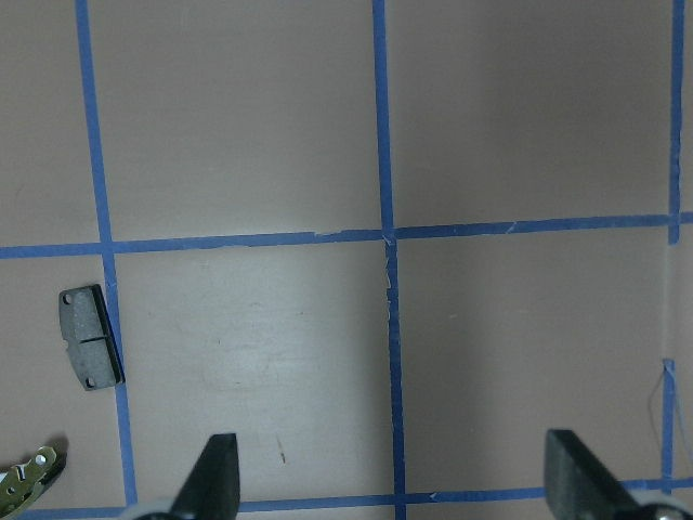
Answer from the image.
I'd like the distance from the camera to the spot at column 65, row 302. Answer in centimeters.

approx. 42.8 centimeters

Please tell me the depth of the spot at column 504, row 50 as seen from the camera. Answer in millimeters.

approx. 411 millimeters

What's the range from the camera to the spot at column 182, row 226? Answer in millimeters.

approx. 426 millimeters

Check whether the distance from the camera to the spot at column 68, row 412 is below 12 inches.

no

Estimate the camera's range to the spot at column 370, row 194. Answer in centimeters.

approx. 42.3 centimeters

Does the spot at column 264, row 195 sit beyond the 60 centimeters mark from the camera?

no

